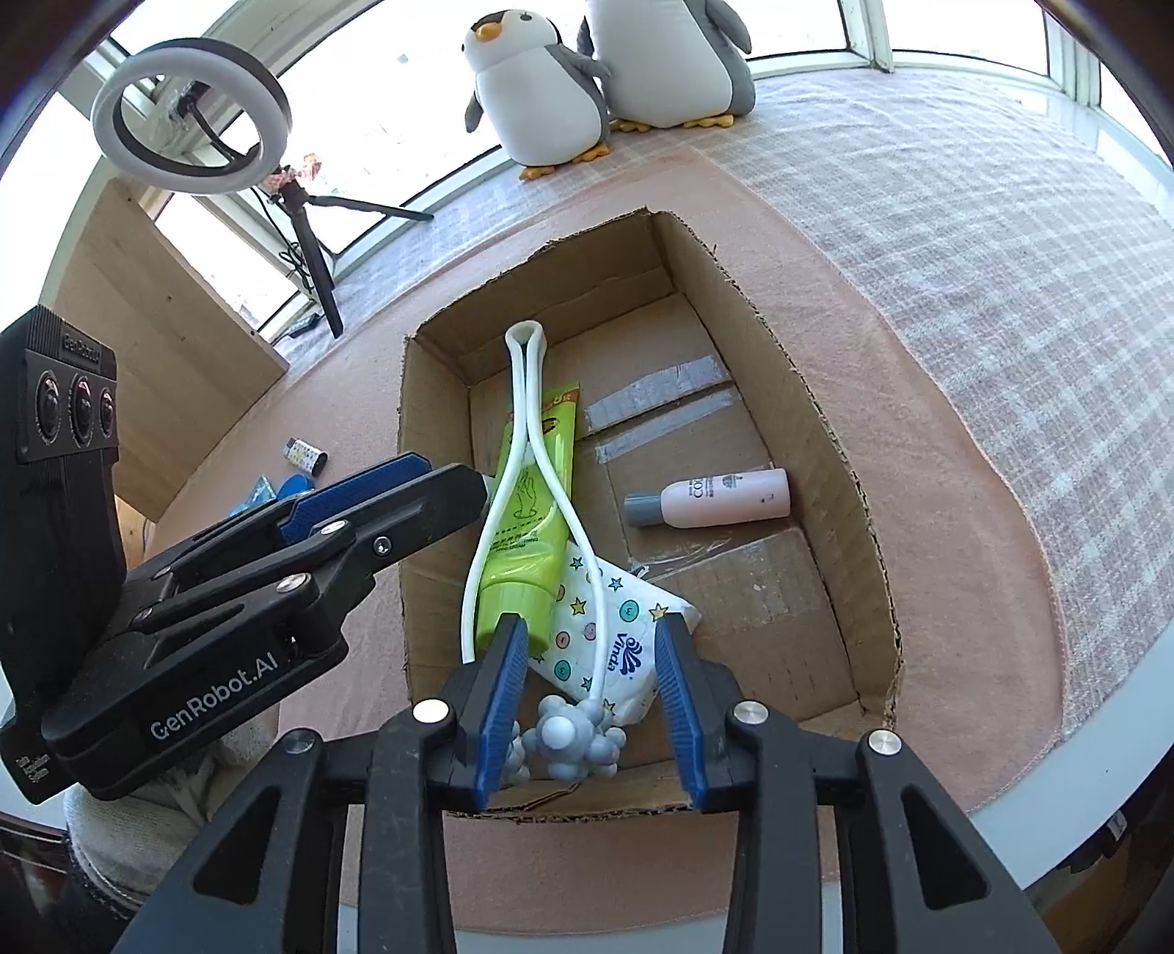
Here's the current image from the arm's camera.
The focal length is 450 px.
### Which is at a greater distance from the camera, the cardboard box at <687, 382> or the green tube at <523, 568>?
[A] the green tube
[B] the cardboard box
[B]

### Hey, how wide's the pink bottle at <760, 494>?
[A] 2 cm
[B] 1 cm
[A]

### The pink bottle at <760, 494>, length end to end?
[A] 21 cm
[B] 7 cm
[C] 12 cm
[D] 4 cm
[B]

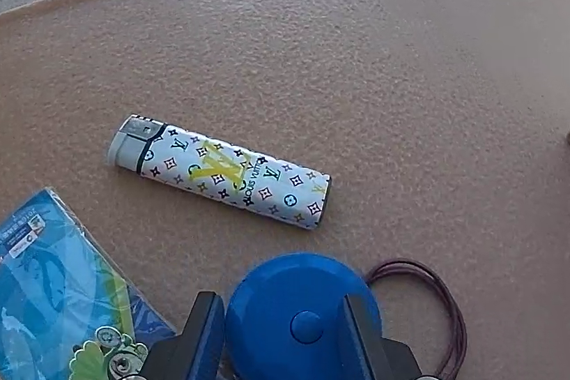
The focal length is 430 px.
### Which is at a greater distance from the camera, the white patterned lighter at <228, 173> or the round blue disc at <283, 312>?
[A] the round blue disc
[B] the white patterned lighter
[B]

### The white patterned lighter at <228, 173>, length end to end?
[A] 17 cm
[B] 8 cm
[B]

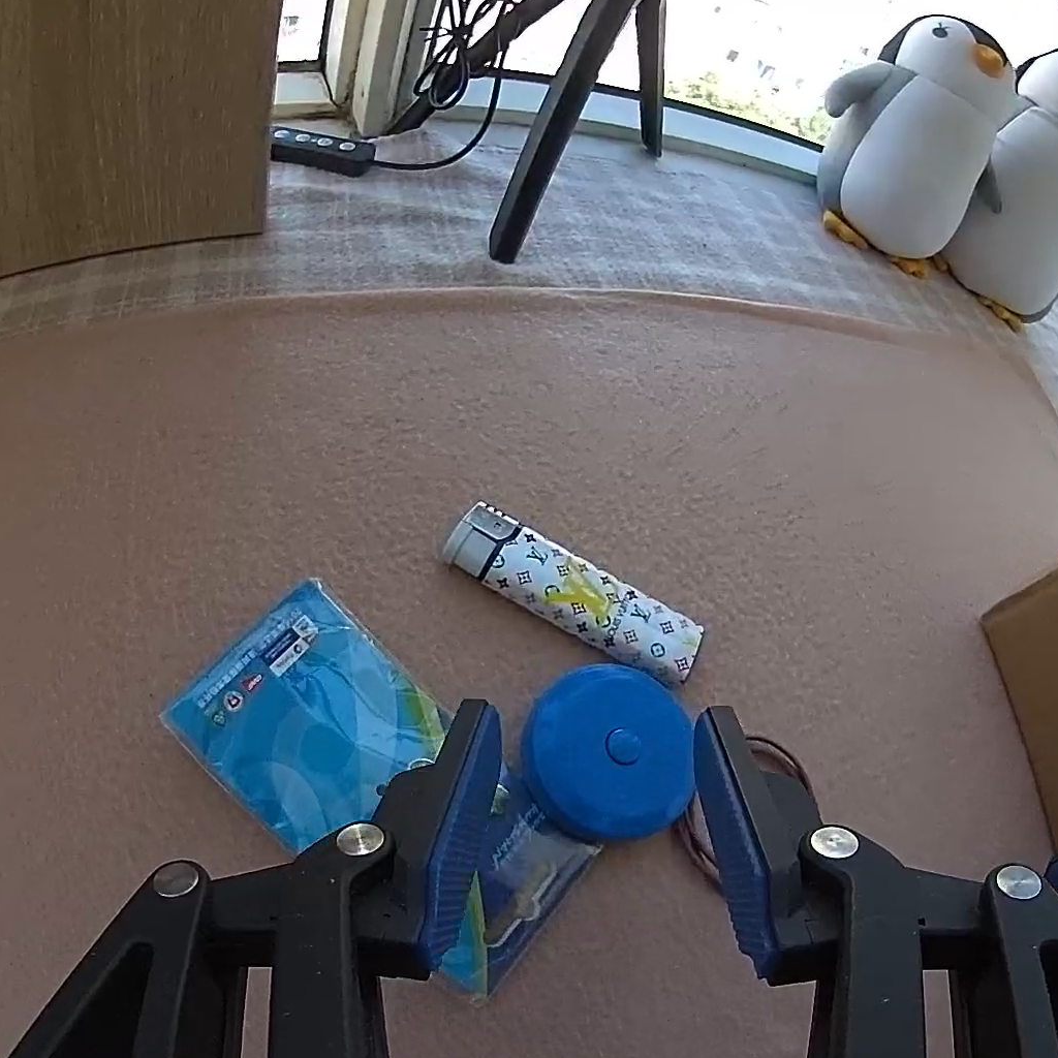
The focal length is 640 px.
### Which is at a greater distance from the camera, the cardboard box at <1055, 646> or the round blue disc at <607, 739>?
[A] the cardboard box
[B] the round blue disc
[A]

